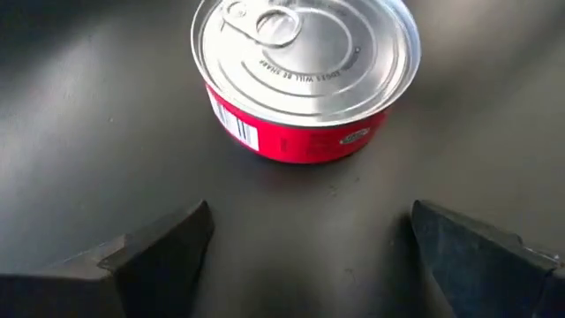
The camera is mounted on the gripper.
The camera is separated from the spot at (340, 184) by 119 mm.
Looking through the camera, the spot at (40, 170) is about 118 mm away.
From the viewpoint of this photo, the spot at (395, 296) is 104 mm away.
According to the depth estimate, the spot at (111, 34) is 145 mm from the camera.
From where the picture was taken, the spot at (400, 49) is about 100 mm away.
